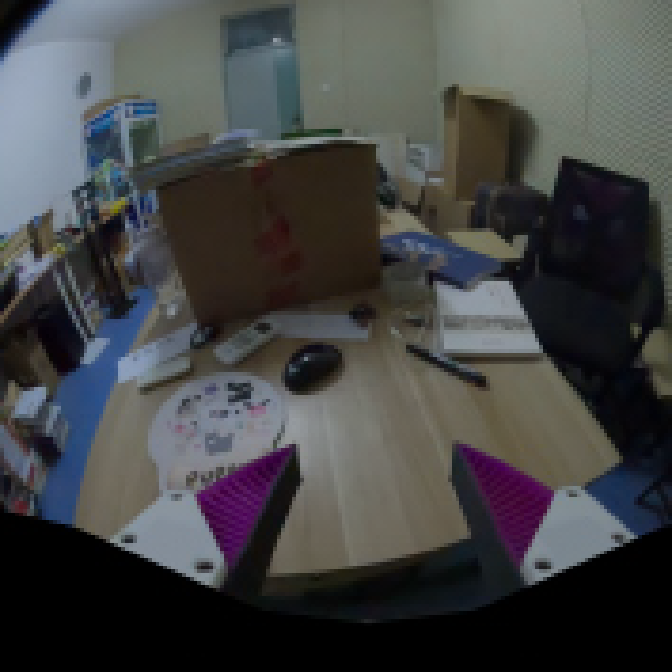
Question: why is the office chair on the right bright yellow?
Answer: it's actually black, not yellow.

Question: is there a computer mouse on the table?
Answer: yes, there's a black computer mouse on the table.

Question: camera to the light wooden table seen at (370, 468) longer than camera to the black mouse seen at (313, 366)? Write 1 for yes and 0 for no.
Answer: 0

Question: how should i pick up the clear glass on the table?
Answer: grip it gently around the sides and keep it upright, since it could break or spill.

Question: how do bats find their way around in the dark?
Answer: many bats use echolocation, making sounds and listening for the echoes.

